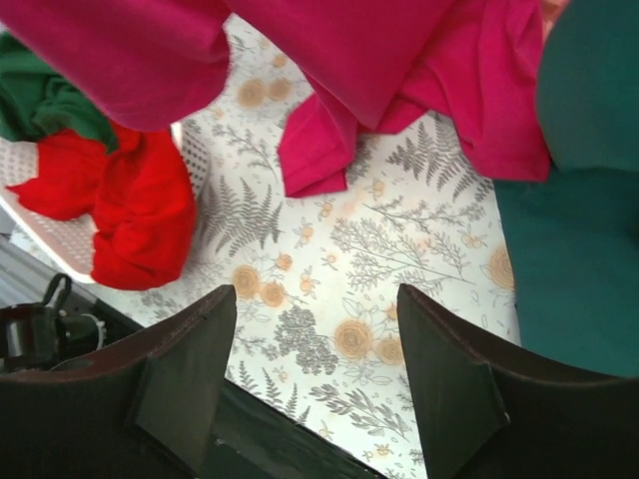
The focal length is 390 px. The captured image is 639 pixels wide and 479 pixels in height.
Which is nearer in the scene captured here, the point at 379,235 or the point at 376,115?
the point at 376,115

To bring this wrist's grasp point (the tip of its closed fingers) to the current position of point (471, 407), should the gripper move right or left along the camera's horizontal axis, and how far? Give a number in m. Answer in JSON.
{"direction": "right", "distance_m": 0.032}

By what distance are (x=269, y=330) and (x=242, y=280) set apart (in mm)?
69

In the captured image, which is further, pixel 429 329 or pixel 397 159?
pixel 397 159

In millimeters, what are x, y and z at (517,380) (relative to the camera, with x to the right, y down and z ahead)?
(31, 22, 62)

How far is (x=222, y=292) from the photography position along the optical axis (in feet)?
0.43

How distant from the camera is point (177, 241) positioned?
1.413 feet

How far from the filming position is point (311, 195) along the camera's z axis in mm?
444

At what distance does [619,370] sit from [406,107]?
0.30 metres

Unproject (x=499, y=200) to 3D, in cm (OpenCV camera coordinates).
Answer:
(16.9, -4.1, 36.7)

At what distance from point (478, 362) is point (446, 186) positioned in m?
0.34

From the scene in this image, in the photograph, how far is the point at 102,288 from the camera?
1.838 feet

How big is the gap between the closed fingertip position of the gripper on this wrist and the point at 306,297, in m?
0.29

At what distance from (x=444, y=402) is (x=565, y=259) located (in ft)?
0.94

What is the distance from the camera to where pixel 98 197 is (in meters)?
0.48

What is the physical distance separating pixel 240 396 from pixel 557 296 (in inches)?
13.62

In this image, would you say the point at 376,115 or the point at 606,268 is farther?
the point at 376,115

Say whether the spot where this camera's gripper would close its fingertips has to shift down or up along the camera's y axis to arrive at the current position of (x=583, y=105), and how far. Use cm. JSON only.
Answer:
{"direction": "up", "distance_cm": 9.2}

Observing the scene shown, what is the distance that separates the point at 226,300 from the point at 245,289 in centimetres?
34.4

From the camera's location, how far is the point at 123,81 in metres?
0.19

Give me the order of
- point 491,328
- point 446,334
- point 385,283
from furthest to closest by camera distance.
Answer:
point 385,283 → point 491,328 → point 446,334

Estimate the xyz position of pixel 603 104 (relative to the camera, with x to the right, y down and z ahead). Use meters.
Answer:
(0.139, -0.068, 0.190)

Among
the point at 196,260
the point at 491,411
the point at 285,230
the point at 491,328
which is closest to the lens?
the point at 491,411

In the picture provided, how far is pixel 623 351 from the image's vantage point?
0.28 metres

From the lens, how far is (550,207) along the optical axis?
339 millimetres

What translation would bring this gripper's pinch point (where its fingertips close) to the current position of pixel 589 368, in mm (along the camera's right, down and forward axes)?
(203, 74, 141)

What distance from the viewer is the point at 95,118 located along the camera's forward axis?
0.49 meters
